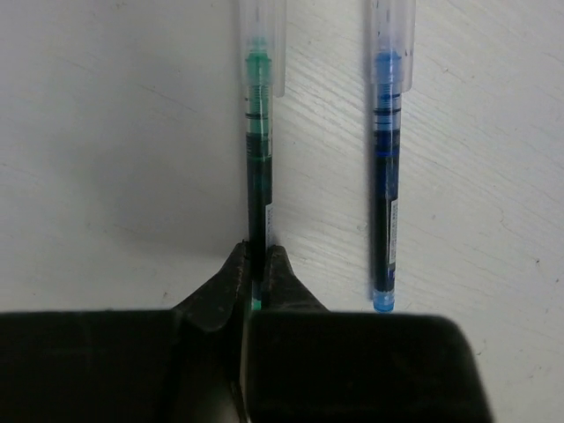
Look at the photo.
**From this vantage point, how far off is point 211,141? Reply in plain English.**
Estimated at 131 mm.

**Give me the range from the camera to point 164,82. Reply in plain English.**
It's 121 mm away.

**What depth would a depth sensor at the camera report for point 516,231? Reply in plain English.**
Its depth is about 158 mm.

**I'd like the distance from the camera to point 286,19. Reply in plain English.**
That's 115 mm.

**How far back from the lens is point 305,158? Reply in plain English.**
The depth is 136 mm.

**Need depth of point 228,35 from the camera. Reply in plain English.**
Looks like 116 mm.

**depth from camera for point 371,408
Reply in plain English.**
It's about 29 mm away.

